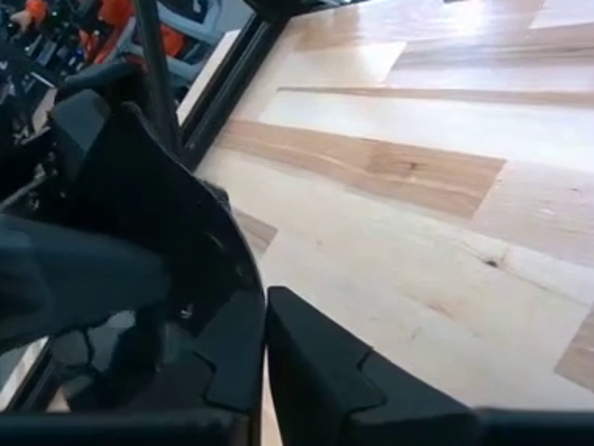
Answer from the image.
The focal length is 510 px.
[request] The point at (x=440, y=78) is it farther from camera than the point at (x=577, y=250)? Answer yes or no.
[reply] Yes
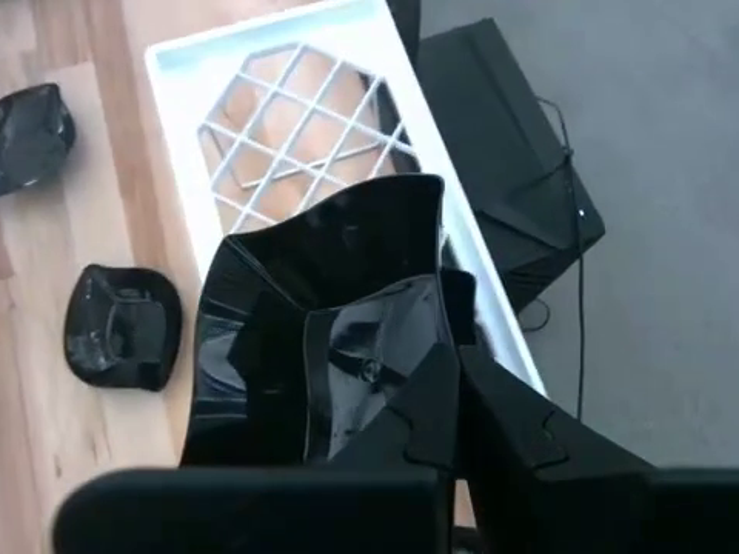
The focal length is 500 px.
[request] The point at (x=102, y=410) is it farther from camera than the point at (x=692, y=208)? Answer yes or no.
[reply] No
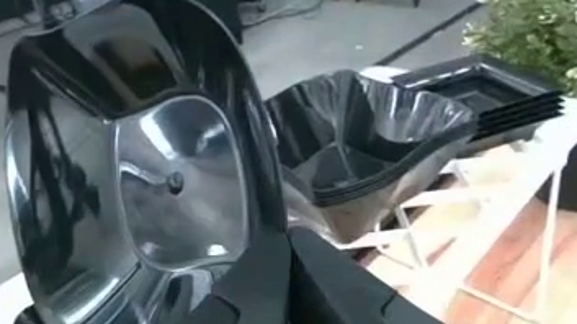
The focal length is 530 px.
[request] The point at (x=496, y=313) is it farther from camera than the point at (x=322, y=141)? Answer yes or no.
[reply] Yes
